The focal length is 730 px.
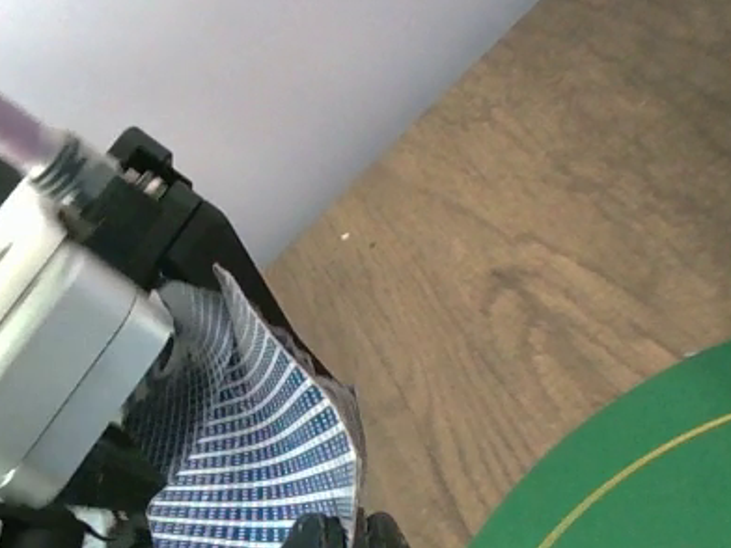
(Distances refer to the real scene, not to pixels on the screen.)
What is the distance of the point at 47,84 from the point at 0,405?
0.551 m

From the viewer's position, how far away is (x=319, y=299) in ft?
1.952

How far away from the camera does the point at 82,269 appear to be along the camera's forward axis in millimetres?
122

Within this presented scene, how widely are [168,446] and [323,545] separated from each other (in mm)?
113

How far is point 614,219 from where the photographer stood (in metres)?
0.444

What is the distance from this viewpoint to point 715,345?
36.2cm

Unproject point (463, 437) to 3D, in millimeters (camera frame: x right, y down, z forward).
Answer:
(58, 97, 431)

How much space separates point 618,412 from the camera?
375 mm

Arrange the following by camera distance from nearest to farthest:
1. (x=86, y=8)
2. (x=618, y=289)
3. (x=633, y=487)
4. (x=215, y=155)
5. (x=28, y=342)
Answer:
(x=28, y=342)
(x=633, y=487)
(x=618, y=289)
(x=86, y=8)
(x=215, y=155)

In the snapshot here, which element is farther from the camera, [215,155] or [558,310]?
[215,155]

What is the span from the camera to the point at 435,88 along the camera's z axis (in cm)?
70.4

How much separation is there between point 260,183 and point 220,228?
0.521 meters

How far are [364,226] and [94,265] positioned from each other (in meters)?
0.485

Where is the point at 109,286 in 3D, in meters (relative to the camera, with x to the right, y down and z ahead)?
(-0.045, 0.002, 0.125)

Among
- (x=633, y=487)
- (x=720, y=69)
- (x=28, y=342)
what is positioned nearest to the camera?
(x=28, y=342)

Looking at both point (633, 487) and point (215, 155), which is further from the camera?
point (215, 155)

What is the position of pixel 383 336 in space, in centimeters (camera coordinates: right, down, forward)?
(1.2, 4.5, 52.3)

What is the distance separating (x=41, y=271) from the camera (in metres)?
0.122

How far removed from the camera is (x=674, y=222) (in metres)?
0.416

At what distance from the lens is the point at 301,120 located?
2.236 ft

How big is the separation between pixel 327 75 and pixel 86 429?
577 millimetres

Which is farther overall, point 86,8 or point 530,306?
point 86,8

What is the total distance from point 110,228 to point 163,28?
52.2 centimetres
